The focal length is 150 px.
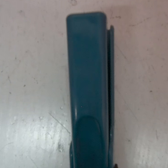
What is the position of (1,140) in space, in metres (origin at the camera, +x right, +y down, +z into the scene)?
(-0.065, 0.042, 0.125)

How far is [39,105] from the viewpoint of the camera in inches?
4.73

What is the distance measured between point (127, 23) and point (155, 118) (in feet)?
0.23

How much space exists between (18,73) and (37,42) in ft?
0.09

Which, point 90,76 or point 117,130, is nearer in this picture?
point 90,76

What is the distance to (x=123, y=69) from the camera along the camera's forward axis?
0.11 metres

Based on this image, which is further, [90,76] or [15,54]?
[15,54]

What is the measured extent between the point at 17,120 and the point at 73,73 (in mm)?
72

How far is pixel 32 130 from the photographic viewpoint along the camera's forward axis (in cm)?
12.2

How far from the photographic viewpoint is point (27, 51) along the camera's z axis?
119mm

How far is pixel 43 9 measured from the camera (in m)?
0.12

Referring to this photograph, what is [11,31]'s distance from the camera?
0.391 feet

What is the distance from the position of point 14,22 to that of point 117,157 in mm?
123

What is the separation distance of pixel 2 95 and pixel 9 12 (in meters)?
0.06

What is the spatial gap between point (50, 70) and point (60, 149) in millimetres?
59

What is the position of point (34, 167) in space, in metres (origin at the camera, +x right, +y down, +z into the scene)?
(-0.039, 0.063, 0.123)

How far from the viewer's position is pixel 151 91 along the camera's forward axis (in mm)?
109

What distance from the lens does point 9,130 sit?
0.12 meters

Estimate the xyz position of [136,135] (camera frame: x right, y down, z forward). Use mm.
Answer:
(41, 38, 112)

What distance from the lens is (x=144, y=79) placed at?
0.11 meters

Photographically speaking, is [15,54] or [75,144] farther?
[15,54]
